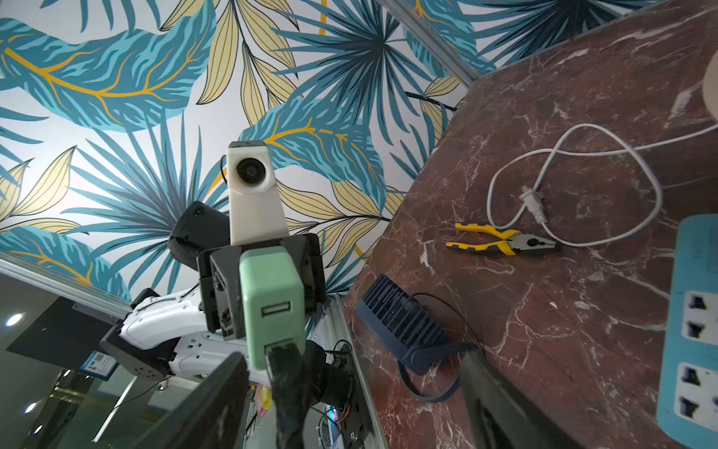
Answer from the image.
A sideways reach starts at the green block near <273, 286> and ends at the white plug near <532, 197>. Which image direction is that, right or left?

right

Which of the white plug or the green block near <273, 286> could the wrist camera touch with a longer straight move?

the white plug

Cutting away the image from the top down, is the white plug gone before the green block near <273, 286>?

yes

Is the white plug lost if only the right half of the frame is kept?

no

